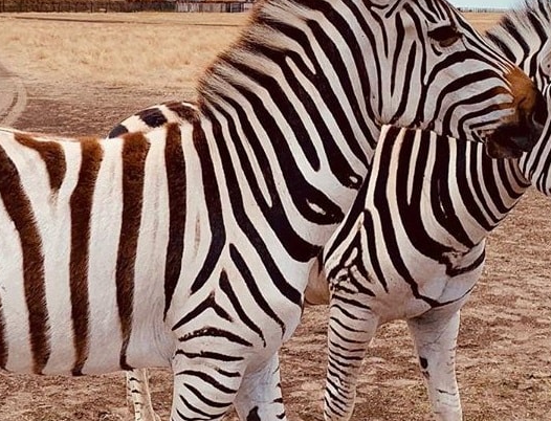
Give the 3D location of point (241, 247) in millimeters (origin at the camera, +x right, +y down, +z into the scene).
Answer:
(-135, 146, 3517)

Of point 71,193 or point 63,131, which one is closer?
point 71,193

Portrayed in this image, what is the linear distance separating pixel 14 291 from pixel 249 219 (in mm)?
969

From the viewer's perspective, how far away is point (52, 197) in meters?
3.54

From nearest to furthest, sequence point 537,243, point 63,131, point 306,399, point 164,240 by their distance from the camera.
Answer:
point 164,240 < point 306,399 < point 537,243 < point 63,131

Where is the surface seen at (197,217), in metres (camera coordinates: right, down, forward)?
(-0.31, 0.03, 3.57)

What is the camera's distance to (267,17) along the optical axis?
146 inches

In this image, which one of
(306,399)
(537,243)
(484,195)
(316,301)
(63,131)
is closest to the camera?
(484,195)

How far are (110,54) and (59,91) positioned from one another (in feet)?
44.5

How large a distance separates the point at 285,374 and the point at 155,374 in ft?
3.28

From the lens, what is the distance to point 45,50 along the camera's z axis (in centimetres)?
3792

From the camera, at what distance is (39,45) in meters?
41.5

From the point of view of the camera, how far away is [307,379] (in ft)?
22.2

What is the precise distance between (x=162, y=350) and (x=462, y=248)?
1592 millimetres

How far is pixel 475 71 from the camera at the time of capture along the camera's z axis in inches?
141

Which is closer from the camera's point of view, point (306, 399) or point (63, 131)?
point (306, 399)

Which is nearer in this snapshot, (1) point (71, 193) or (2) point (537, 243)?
(1) point (71, 193)

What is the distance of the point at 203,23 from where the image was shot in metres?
74.3

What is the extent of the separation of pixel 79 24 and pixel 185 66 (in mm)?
35242

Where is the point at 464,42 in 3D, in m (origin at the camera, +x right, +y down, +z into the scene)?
(0.74, -0.66, 3.61)

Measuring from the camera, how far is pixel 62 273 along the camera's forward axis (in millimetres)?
3477

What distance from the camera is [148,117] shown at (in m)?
5.29

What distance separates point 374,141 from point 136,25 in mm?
64175
